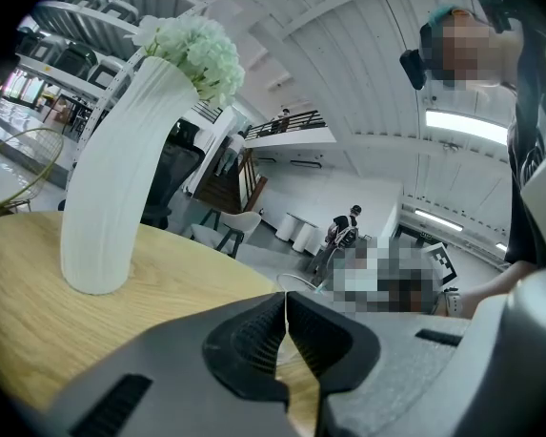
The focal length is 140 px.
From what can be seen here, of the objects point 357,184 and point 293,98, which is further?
point 293,98

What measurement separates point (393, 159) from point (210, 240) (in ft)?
10.968

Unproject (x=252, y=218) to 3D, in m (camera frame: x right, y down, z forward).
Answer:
(-0.204, 0.004, 1.394)

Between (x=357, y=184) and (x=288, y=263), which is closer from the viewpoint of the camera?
(x=288, y=263)

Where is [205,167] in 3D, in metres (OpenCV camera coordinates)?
(-1.509, -1.134, 2.982)

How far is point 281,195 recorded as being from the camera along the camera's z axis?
189.64 inches

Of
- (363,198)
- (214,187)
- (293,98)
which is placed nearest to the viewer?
(363,198)

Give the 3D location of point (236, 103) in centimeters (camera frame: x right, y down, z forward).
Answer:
(-187.2, -571.9, 604.1)

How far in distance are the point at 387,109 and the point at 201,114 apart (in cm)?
673.1

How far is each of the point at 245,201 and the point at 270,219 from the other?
1069 mm

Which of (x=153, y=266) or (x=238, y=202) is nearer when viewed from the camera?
(x=153, y=266)

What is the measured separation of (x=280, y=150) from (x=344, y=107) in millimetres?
2714

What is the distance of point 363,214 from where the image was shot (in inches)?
115.14

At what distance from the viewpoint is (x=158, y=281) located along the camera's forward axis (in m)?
0.173

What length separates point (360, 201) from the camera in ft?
9.990

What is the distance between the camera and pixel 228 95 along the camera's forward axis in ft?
0.490

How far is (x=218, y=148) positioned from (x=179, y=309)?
3.488 meters

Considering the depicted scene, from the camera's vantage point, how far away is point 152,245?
246mm

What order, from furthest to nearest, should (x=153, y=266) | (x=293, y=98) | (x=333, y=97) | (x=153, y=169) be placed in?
(x=293, y=98) > (x=333, y=97) > (x=153, y=266) > (x=153, y=169)

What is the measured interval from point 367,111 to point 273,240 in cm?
330.0

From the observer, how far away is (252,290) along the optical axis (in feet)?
0.966

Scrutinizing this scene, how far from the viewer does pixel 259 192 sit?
150.16 inches

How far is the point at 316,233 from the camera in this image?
3.582 meters
